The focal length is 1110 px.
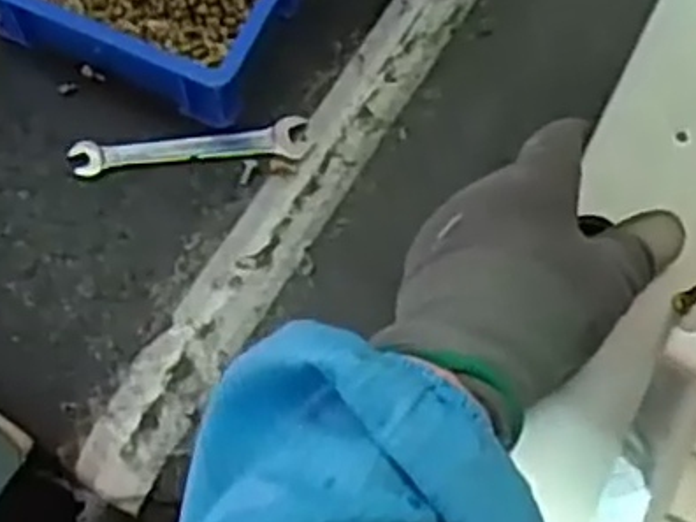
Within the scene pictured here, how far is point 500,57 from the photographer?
0.581 meters

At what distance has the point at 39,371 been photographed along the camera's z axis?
0.520 meters

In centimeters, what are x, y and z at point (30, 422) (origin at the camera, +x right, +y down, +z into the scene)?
(-14.8, 7.5, 51.6)

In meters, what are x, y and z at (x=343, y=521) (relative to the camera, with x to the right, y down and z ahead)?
(-0.001, 0.077, 0.334)

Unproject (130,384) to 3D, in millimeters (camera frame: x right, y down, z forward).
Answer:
(-101, 57, 518)

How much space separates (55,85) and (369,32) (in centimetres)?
16.9

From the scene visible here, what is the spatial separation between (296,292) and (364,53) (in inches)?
5.46

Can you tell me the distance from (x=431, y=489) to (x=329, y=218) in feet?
0.740

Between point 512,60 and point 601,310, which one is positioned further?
point 512,60

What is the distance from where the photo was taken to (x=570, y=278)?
0.409 meters

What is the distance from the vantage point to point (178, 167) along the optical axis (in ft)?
1.833

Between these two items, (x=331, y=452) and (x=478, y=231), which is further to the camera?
(x=478, y=231)

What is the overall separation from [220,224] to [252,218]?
0.016 meters

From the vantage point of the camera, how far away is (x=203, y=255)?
544 mm

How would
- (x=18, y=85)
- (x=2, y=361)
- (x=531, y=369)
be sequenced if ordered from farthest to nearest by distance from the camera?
(x=18, y=85) > (x=2, y=361) > (x=531, y=369)

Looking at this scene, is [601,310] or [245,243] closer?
[601,310]

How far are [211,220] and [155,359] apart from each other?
0.247 ft

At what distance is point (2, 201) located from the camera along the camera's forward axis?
55.2 centimetres

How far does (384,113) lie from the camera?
57.0 cm

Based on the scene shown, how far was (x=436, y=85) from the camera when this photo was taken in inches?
22.66

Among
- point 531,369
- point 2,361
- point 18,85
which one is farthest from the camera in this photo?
point 18,85

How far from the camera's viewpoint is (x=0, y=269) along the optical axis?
0.535 meters

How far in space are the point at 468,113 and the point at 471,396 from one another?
0.226 metres
